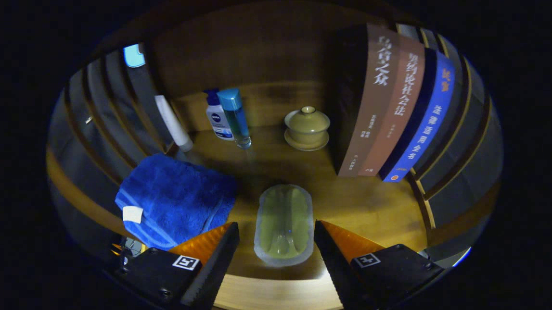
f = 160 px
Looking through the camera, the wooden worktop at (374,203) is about 202 mm away.
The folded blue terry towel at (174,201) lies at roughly 170 mm from the camera.
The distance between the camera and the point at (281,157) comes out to 294 mm.
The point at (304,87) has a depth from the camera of 284 mm.
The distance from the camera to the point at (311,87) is 283 mm.
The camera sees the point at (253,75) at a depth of 268 mm.
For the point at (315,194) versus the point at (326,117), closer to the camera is the point at (315,194).
